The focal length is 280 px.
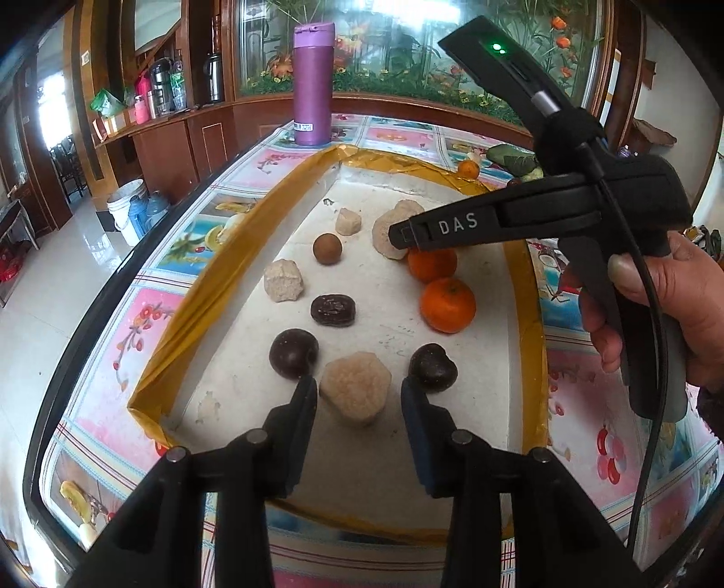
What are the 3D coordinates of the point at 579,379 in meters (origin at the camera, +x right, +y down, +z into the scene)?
(0.165, 0.051, 0.154)

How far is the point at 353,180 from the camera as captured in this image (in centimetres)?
27.6

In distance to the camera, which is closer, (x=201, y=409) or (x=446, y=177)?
(x=201, y=409)

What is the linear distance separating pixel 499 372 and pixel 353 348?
93 mm

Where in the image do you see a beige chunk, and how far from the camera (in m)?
[354, 394], 0.113 m

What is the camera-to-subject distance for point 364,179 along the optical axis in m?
0.274

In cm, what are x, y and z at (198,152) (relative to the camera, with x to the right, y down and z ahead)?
(-79.1, -79.5, 105.5)

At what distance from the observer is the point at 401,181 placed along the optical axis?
26.8cm

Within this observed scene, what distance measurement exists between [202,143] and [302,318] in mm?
1402

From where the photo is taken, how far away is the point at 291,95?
94.9cm

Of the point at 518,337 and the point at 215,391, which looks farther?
the point at 518,337

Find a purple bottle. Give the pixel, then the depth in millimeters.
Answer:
(312, 82), 307 millimeters

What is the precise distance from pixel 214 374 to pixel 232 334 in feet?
0.092

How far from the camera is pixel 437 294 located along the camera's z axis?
0.160m

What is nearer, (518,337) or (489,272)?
(518,337)

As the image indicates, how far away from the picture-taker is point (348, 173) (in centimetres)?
27.1

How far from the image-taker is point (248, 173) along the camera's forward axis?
307mm

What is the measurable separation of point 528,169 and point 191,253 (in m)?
0.481

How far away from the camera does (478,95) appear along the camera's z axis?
89.7 cm
